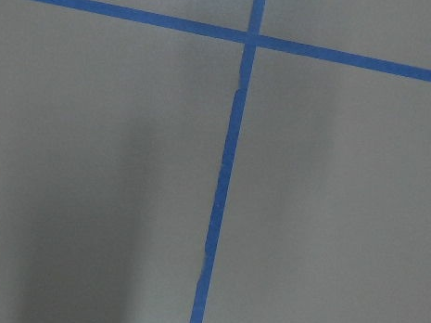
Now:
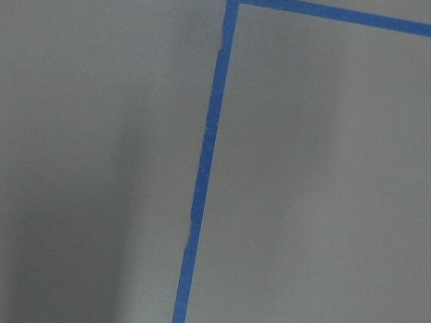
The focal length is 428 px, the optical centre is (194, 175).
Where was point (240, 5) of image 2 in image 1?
[257, 48]
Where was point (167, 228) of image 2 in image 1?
[181, 261]
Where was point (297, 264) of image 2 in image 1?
[306, 300]
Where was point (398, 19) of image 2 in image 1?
[407, 65]
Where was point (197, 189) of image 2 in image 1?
[212, 224]
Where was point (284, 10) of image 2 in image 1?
[298, 54]
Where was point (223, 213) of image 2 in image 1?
[236, 248]
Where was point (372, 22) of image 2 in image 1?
[382, 68]
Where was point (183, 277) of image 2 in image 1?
[195, 310]
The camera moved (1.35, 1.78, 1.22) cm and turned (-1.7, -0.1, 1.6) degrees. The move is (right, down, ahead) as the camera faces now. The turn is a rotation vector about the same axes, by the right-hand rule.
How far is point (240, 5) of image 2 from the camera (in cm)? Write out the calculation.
In image 1: (257, 48)
Lens distortion: small
Corrected for the turn = (257, 48) rotated by (1.7, 0.1, -1.6) degrees = (255, 32)
Parallax in y = 32 - 5 = 27 px
Pixels from centre = 32 - 175 = -143 px
Depth = (focal length * move down - pixels from centre * move ahead) / parallax = (428 * 1.78 - (-143) * 1.22) / 27 = (761.84 - (-174.46)) / 27 = 936.3 / 27 = 34.7 cm
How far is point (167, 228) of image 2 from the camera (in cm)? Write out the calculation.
In image 1: (181, 261)
Lens distortion: small
Corrected for the turn = (181, 261) rotated by (1.7, 0.1, -1.6) degrees = (184, 248)
Parallax in y = 248 - 228 = 20 px
Pixels from centre = 248 - 175 = 73 px
Depth = (focal length * move down - pixels from centre * move ahead) / parallax = (428 * 1.78 - 73 * 1.22) / 20 = (761.84 - 89.06) / 20 = 672.78 / 20 = 33.6 cm
